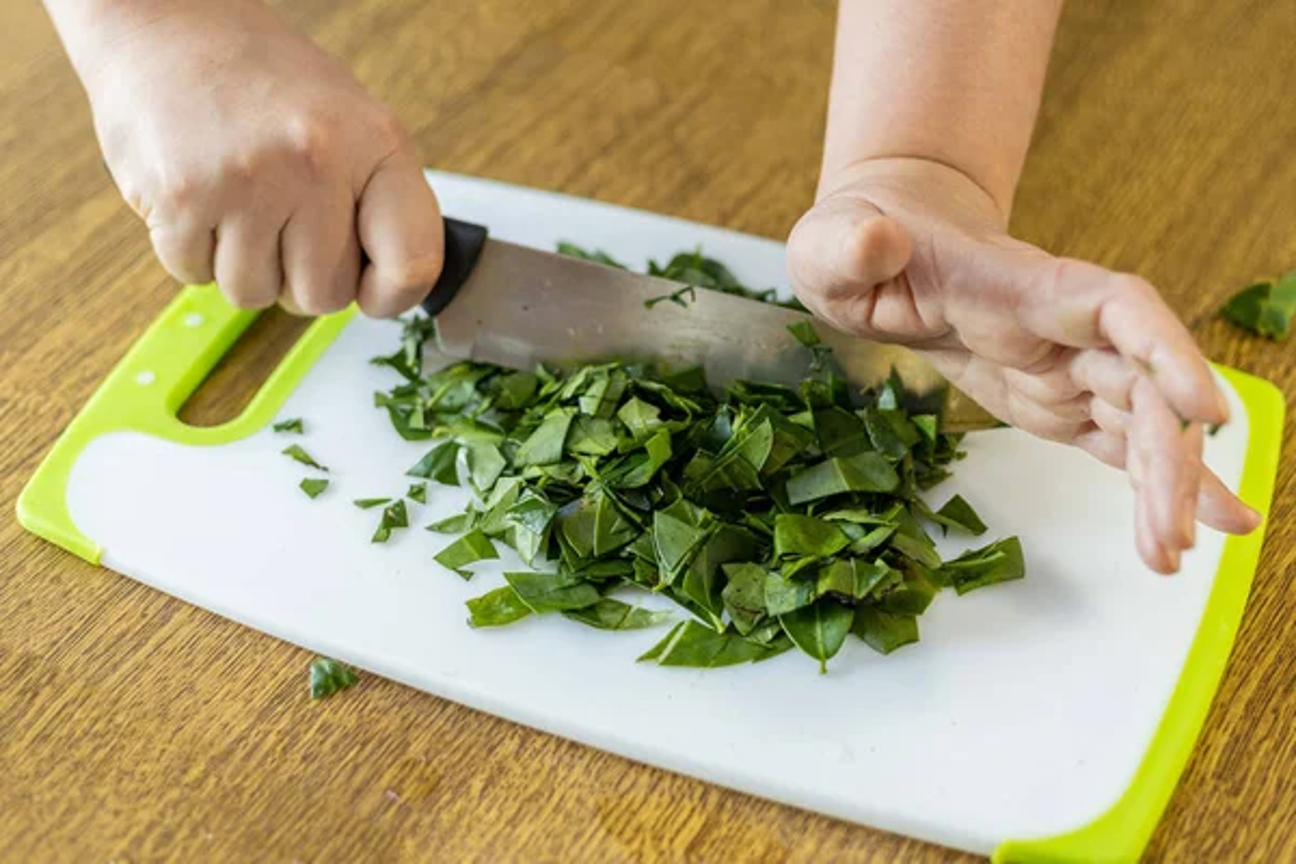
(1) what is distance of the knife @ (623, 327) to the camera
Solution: 0.683 m.
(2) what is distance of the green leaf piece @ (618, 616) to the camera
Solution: 0.638 m.
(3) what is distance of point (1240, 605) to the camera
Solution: 0.639 m.
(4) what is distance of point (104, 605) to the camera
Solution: 0.655 m.
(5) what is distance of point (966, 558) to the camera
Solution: 0.646 m.
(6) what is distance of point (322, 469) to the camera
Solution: 0.684 m.
